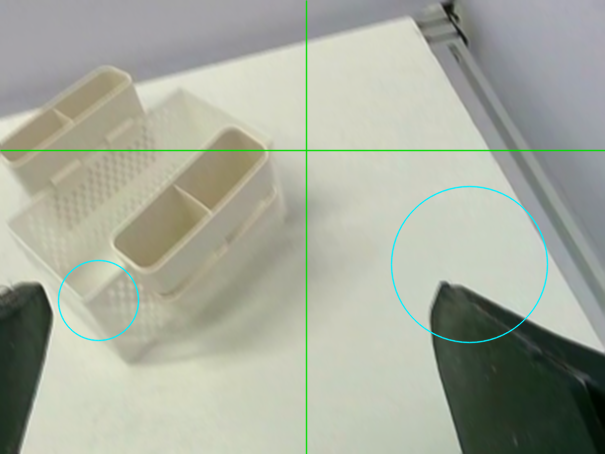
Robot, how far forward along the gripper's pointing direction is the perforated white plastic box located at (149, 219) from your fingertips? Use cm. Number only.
20.9
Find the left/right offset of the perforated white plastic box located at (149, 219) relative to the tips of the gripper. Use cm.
left: 6.3
